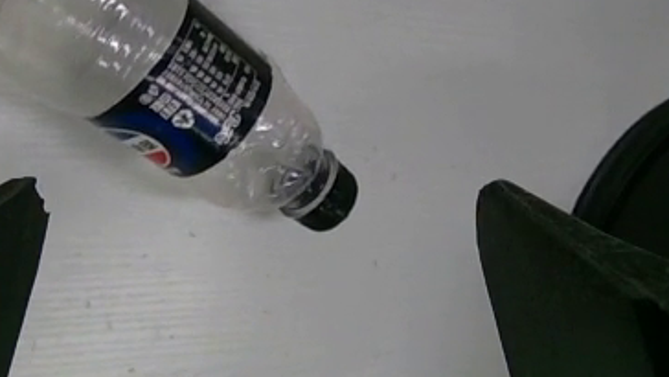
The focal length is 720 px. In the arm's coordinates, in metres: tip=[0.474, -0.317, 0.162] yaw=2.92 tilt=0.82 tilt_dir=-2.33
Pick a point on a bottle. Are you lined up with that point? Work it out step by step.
Bottle: at (94, 26)
Spot straight below the gripper: (134, 117)
Gap right in the image ~ -0.011 m
Gap up in the image ~ 0.029 m
Image right, in the arm's axes = (cos(yaw), sin(yaw)) = (cos(2.92), sin(2.92)) = (-0.976, 0.220)
Image up, in the arm's axes = (-sin(yaw), cos(yaw)) = (-0.220, -0.976)
Move = gap right * image right + gap up * image up = -0.011 * (-0.976, 0.220) + 0.029 * (-0.220, -0.976) = (0.004, -0.031) m
Goal = tip + move = (0.474, -0.317) + (0.004, -0.031) = (0.478, -0.348) m
Distance to move = sqrt(0.004**2 + (-0.031)**2) = 0.031 m
Lined up (within 0.02 m)? 0.031 >= 0.02, so no
